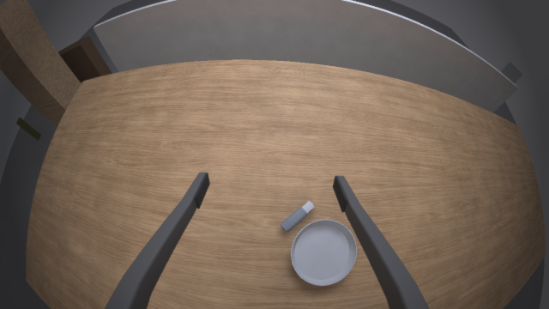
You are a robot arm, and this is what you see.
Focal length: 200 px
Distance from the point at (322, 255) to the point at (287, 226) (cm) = 6.6
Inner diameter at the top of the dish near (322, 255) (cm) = 9.2
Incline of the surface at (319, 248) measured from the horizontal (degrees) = 0
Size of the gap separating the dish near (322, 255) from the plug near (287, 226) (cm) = 1.0
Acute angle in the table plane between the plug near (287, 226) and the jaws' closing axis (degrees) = 42
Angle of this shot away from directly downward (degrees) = 26
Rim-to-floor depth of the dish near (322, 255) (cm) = 1.2
